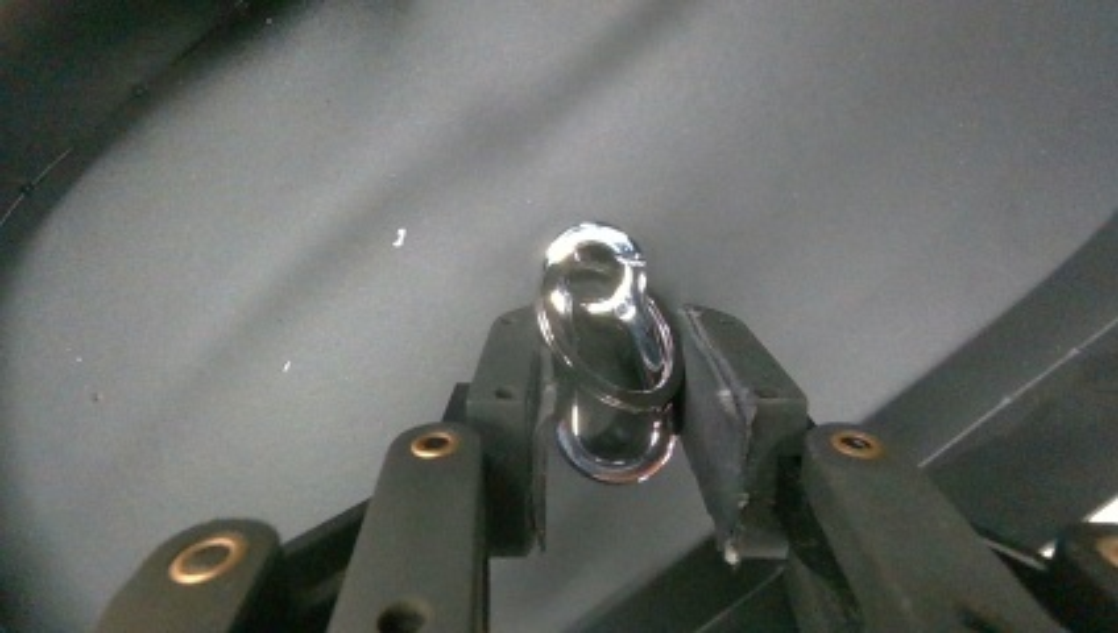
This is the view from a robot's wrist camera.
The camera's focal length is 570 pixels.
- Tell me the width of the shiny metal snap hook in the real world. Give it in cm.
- 1.8 centimetres
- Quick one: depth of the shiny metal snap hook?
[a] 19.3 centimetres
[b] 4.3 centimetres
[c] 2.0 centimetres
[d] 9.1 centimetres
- d
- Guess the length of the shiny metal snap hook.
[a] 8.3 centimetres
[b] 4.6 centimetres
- b
